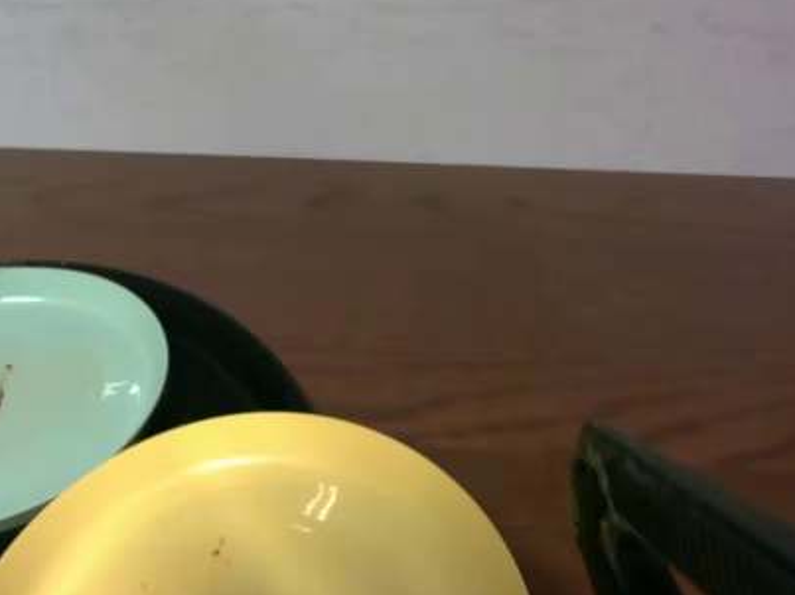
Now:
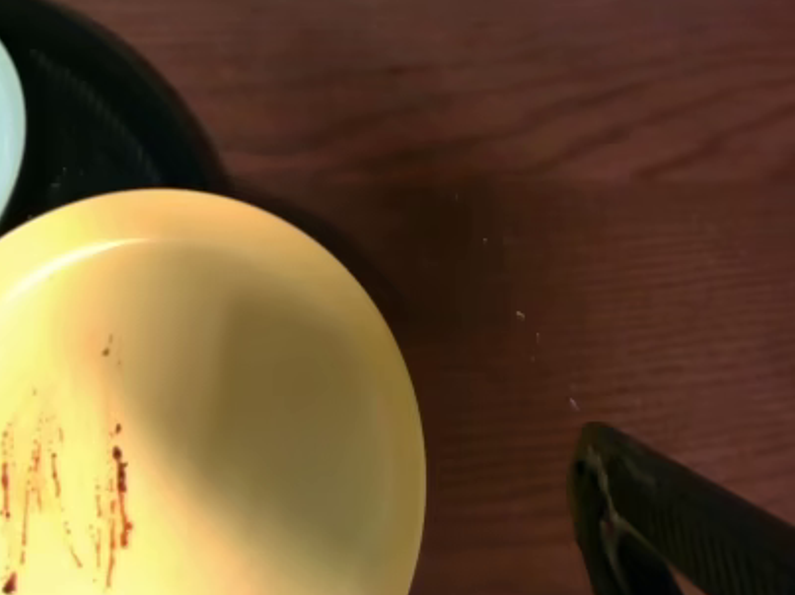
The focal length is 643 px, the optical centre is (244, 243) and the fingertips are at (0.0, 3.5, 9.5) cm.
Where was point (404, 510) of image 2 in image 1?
out of view
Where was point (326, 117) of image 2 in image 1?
[416, 395]
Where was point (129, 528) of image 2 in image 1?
out of view
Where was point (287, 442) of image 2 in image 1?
out of view
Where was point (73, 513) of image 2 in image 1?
out of view
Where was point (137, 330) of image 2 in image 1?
[247, 535]
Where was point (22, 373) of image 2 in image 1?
[135, 567]
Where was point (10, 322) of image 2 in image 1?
[130, 518]
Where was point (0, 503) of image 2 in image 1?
out of view
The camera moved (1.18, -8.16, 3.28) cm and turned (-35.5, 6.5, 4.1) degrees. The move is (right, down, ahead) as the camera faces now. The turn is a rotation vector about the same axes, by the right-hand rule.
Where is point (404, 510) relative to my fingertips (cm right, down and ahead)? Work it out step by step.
Match in image 1: out of view, so can't triangulate
Estimated depth: about 18.7 cm
Right of the camera = (x - centre x) * depth / focal length = (404 - 244) * 18.7 / 643 = 4.7 cm
Down from the camera = (y - centre y) * depth / focal length = (510 - 243) * 18.7 / 643 = 7.8 cm
From the fingertips = (right, down, depth) - fingertips = (4.7, 7.8, 18.7) - (0.0, 3.5, 9.5) = (4.7, 4.3, 9.2) cm
If I closed now, would that point be between the fingertips? no
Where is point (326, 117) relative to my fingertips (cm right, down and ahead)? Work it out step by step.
Match in image 1: (416, 395)
Lens distortion: small
With the camera's turn undone = (416, 395) rotated by (35.5, -6.5, -4.1) degrees = (341, -29)
Shift in y = -29 - 117 = -146 px
Pixels from centre = -29 - 243 = -272 px
Depth = (focal length * move down - pixels from centre * move ahead) / shift = (643 * (-8.16) - (-272) * 3.28) / (-146) = (-5246.88 - (-892.16)) / (-146) = -4354.72 / (-146) = 29.8 cm
Right of the camera = (x - centre x) * depth / focal length = (326 - 244) * 29.8 / 643 = 3.8 cm
Down from the camera = (y - centre y) * depth / focal length = (117 - 243) * 29.8 / 643 = -5.8 cm
From the fingertips = (right, down, depth) - fingertips = (3.8, -5.8, 29.8) - (0.0, 3.5, 9.5) = (3.8, -9.3, 20.3) cm
If I closed now, would that point be between the fingertips? no
